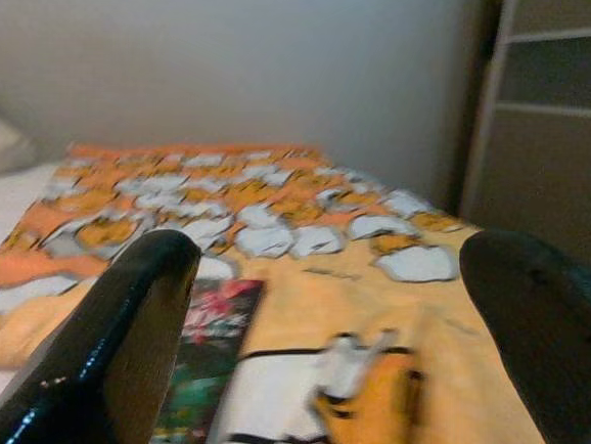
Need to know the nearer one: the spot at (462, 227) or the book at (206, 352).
The book at (206, 352).
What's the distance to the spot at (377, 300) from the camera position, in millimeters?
Approximately 429 mm.
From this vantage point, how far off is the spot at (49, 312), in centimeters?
Approximately 43.8 cm.
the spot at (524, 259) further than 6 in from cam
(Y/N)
N.
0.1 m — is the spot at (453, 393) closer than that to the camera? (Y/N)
N.
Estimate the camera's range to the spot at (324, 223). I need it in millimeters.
Approximately 758 mm.
